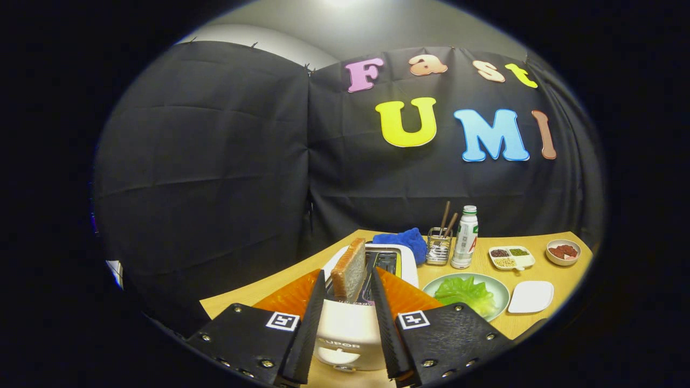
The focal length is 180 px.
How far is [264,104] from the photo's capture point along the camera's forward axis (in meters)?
0.725

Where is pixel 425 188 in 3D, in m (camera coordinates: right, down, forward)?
(0.347, -0.067, 0.763)

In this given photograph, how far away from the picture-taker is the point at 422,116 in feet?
2.344

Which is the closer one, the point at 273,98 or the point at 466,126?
the point at 466,126

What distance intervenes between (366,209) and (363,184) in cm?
15.2

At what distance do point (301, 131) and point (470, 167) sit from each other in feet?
3.118

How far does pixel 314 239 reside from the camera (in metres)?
1.124

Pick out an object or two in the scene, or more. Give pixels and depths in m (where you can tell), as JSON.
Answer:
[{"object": "white toaster", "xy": [350, 323]}, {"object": "pale green plate", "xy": [498, 288]}, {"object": "bowl", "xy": [563, 251]}, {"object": "divided dish", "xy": [511, 257]}, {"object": "small white dish", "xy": [531, 296]}, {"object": "blue cloth", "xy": [404, 238], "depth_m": 0.532}]

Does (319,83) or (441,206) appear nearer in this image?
(441,206)

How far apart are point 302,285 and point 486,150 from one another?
0.874 meters

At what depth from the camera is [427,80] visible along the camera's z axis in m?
0.656

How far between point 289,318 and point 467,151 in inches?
34.01

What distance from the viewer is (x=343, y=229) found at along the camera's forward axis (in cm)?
100.7

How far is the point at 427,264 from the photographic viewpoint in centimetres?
46.4

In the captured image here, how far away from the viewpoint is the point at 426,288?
12.45 inches

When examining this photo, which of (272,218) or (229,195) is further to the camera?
(272,218)

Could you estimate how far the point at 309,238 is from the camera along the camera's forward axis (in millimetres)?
1102

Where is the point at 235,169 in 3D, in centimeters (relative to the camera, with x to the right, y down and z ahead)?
(-52.2, -16.5, 67.0)
